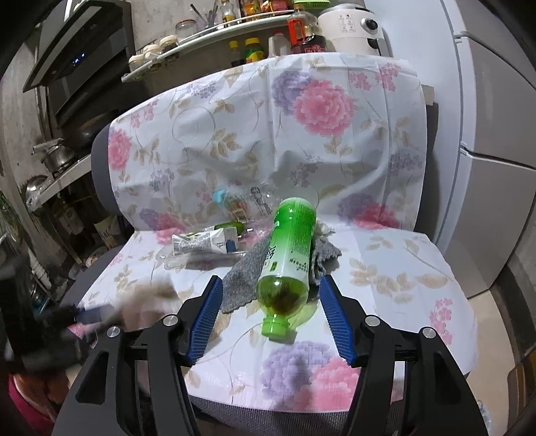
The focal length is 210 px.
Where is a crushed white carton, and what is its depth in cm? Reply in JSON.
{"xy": [198, 243], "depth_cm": 31.9}
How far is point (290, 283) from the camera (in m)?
0.233
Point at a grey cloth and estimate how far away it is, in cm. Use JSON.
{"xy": [241, 275], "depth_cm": 28.8}
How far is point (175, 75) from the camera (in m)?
0.659
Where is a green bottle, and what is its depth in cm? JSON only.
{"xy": [288, 258], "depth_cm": 25.2}
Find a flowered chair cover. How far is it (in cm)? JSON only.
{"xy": [385, 262], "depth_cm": 29.7}
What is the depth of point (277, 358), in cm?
20.6
